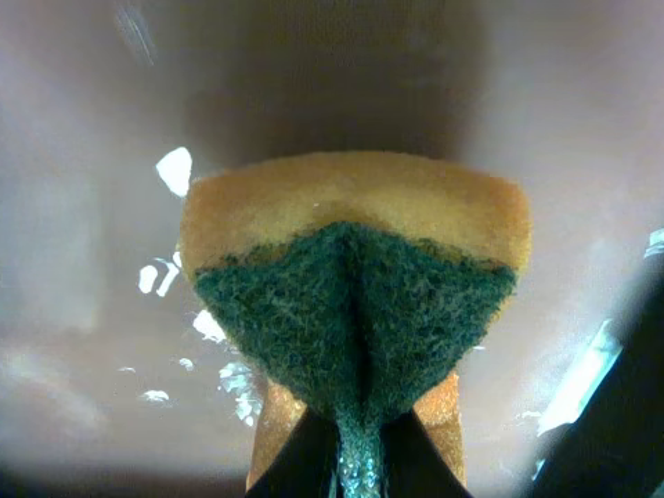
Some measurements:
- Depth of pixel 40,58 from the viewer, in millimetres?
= 86
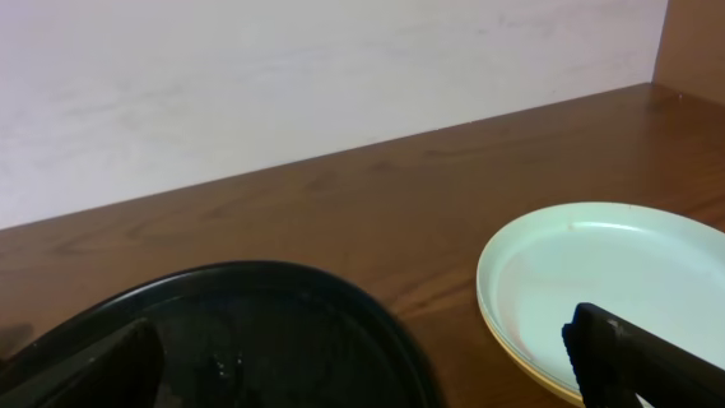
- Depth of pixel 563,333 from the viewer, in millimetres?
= 269
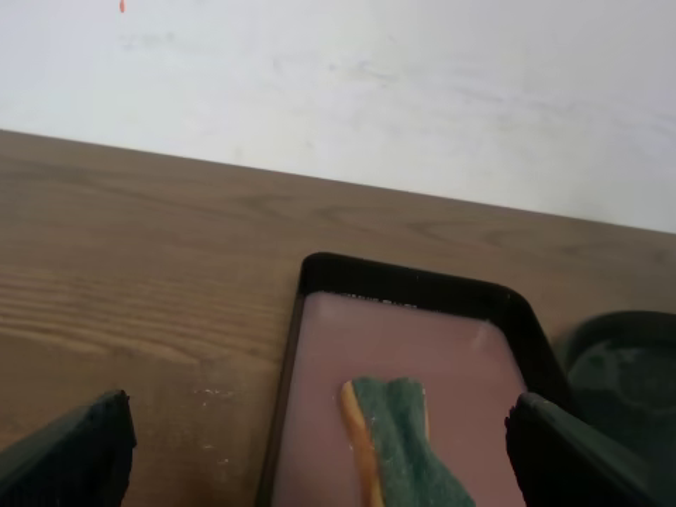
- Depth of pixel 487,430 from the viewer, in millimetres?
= 302
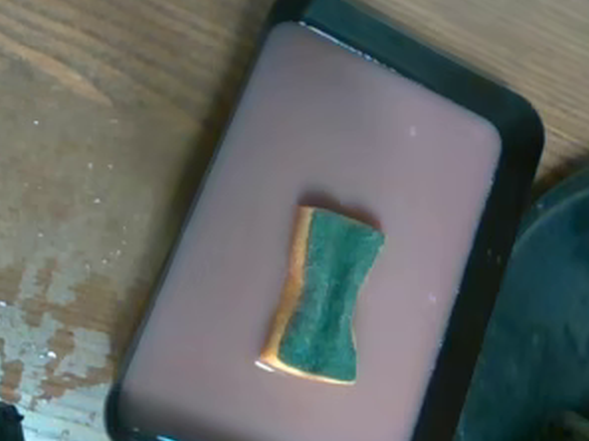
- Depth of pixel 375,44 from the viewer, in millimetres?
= 397
